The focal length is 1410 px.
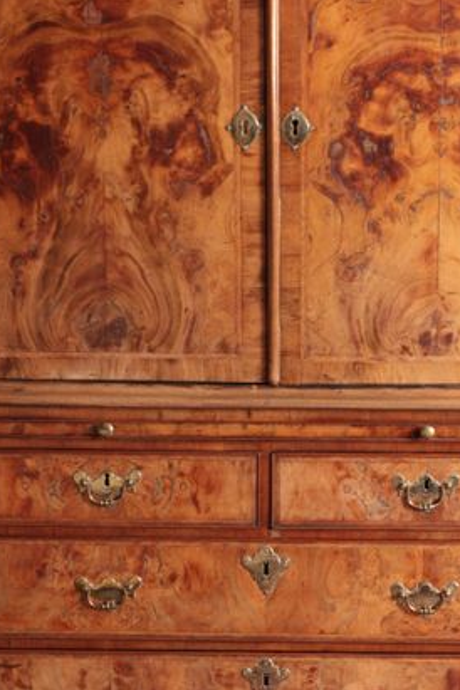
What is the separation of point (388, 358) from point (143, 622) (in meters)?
0.58

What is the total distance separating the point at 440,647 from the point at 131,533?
53 centimetres

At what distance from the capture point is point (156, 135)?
7.28ft

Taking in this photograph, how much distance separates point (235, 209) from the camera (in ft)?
7.30

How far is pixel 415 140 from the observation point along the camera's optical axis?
7.18 feet

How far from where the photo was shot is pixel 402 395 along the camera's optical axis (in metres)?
2.22

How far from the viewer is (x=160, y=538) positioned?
2.26 metres

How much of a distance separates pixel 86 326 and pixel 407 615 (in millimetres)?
689

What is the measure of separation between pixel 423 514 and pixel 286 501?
0.22 m

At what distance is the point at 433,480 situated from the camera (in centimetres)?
222

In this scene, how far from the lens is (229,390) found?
88.7 inches

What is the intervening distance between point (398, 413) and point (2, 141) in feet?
2.47

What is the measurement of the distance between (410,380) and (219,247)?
370 millimetres

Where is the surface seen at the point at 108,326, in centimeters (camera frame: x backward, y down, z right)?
(-227, -3, -19)

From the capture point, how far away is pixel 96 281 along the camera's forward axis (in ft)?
7.40

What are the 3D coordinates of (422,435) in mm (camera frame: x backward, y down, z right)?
(-2202, 141, 300)

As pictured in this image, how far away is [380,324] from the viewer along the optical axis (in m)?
2.24

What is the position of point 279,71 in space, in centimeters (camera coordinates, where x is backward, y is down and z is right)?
(-219, -42, 8)
